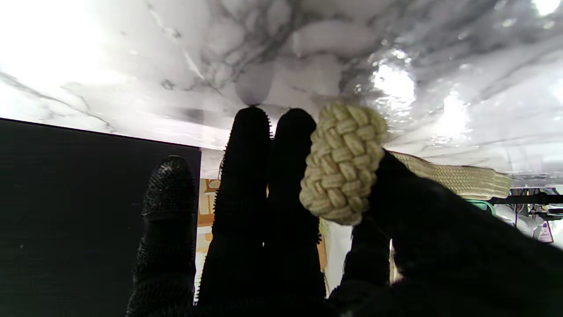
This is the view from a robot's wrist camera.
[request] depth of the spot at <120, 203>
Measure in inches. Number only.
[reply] 6.0
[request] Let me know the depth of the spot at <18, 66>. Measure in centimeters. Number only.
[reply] 7.3
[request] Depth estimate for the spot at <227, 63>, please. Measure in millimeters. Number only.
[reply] 71
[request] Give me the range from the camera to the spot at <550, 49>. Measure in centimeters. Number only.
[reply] 6.1
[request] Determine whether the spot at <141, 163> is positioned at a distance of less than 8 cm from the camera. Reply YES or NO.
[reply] NO
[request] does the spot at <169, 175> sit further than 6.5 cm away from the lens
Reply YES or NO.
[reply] YES
